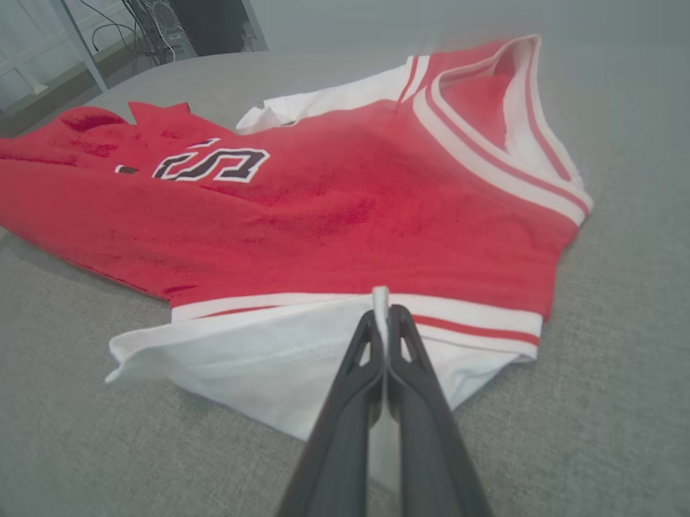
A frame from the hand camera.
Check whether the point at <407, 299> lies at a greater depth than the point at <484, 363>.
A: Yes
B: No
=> A
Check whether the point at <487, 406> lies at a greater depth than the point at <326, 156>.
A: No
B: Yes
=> A
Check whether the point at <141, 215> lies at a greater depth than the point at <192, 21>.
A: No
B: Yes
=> A
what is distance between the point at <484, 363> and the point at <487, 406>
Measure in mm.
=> 14 millimetres
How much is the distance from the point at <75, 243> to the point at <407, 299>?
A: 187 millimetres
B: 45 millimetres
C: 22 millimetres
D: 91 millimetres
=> A
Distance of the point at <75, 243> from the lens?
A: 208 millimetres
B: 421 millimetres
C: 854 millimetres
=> A
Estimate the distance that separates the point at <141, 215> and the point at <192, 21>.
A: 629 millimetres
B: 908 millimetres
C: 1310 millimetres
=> C
